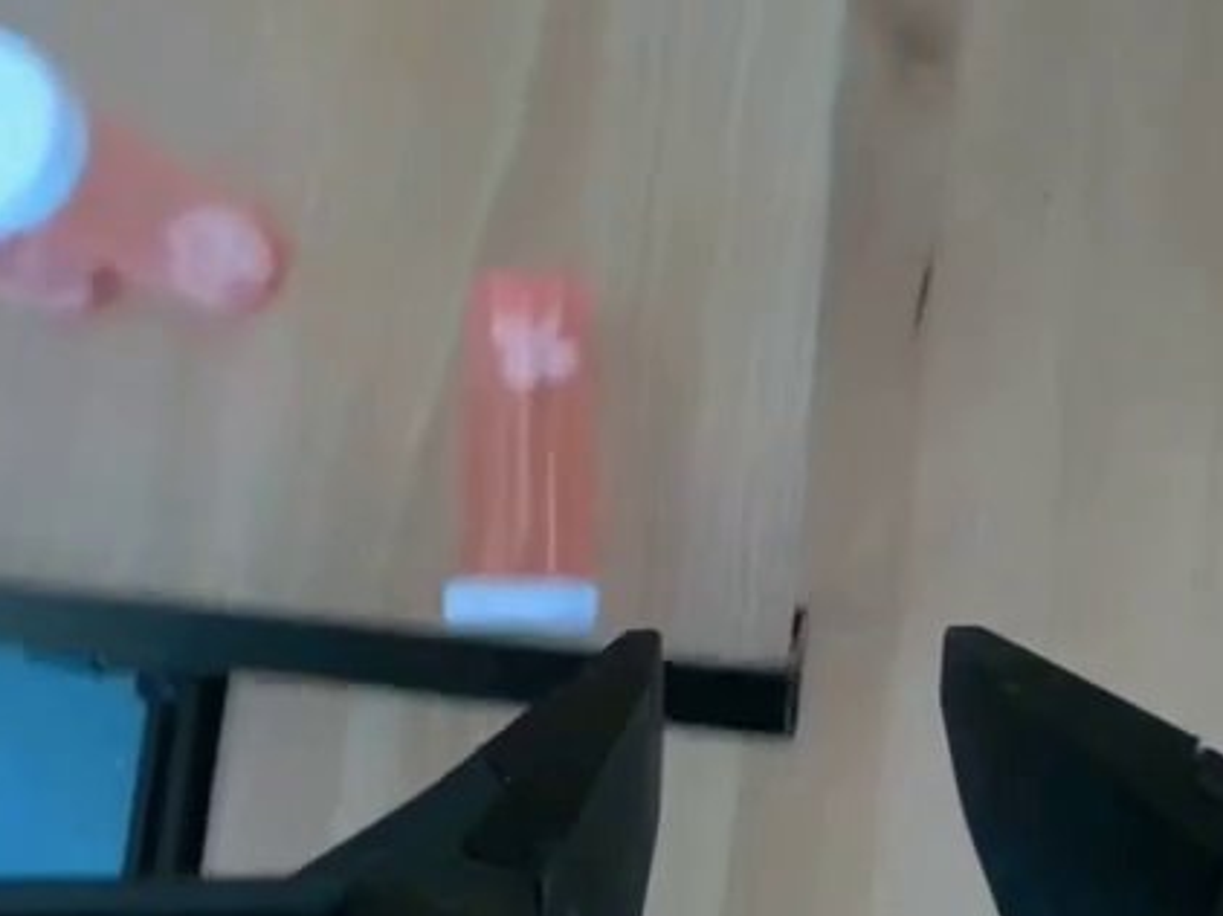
Rotate the picture 270 degrees clockwise. Does the pink bottle @ 18,172 end up above or below the orange bottle @ 517,497?
=> below
If someone named the wrong side of the ribbed white cap @ 540,607 for the pink bottle @ 18,172 from the camera's view, which side would the error say: left or right?
=> right
Zoomed in at the bottom of this image and scrolling up, which of the pink bottle @ 18,172 or the ribbed white cap @ 540,607 comes into view first?
=> the ribbed white cap
